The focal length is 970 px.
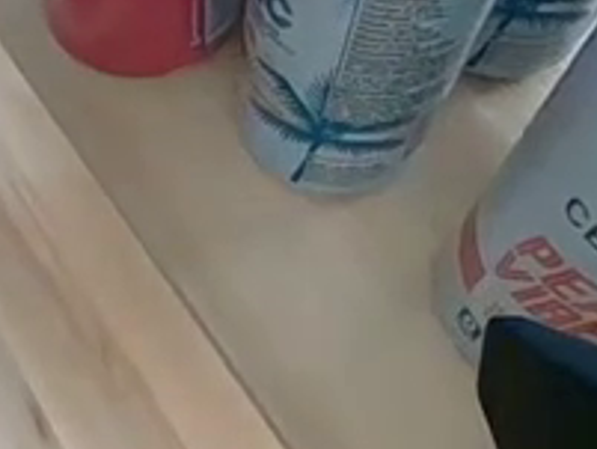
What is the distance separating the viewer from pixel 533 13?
0.28 m

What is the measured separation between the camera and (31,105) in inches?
17.93

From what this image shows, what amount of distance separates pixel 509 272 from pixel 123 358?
230mm

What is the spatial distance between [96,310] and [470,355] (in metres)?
0.20

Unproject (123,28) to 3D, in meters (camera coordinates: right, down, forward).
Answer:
(-0.051, -0.056, 0.271)

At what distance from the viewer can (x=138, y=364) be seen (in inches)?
16.33

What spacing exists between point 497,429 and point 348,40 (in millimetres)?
119

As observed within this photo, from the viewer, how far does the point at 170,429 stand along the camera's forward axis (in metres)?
0.41

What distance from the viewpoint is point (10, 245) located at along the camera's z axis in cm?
42.8

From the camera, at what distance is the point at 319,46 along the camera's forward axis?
0.716 feet

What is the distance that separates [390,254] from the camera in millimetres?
287

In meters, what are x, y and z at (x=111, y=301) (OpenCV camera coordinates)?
(-0.084, 0.034, 0.424)

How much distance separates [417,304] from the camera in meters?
0.28

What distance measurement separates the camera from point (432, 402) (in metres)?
0.27

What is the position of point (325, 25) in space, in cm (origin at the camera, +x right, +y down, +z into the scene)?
(0.5, -4.3, 21.0)

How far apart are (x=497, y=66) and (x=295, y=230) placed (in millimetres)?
80
